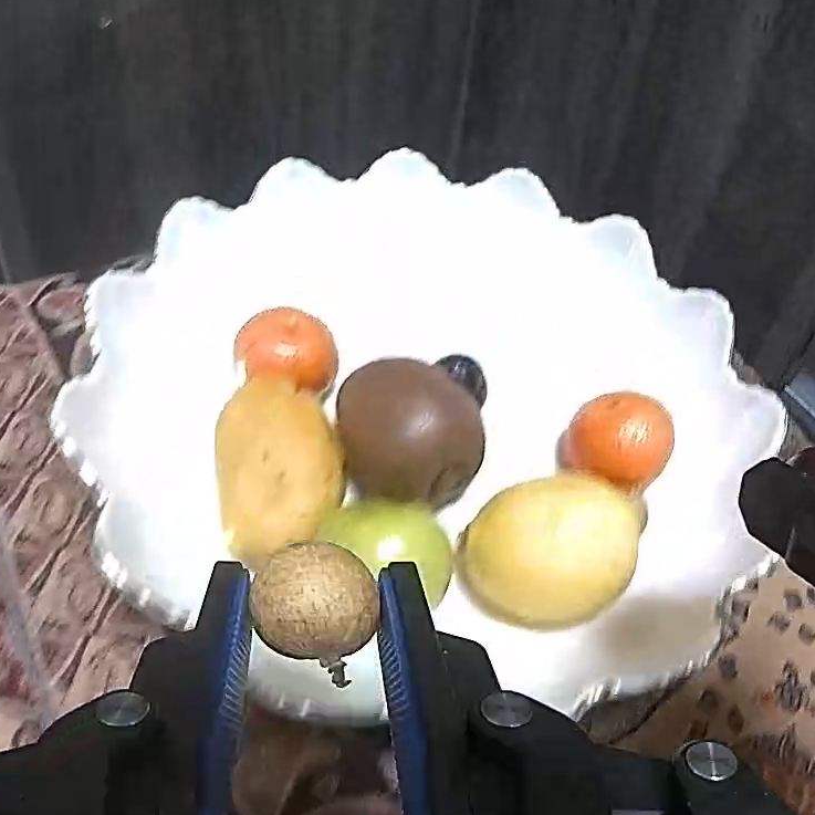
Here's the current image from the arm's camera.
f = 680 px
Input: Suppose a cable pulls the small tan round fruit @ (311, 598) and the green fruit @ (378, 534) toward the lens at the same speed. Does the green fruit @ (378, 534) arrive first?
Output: no
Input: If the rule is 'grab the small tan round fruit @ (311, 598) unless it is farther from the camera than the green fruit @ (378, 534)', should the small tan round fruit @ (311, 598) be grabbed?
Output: yes
